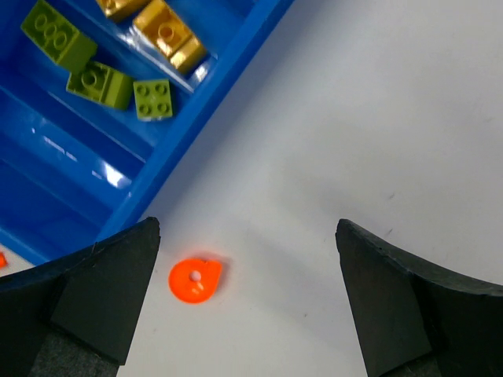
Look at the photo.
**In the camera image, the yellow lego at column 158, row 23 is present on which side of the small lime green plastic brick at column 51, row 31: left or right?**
Right

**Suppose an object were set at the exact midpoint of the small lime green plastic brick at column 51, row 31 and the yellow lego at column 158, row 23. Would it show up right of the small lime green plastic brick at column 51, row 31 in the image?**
Yes

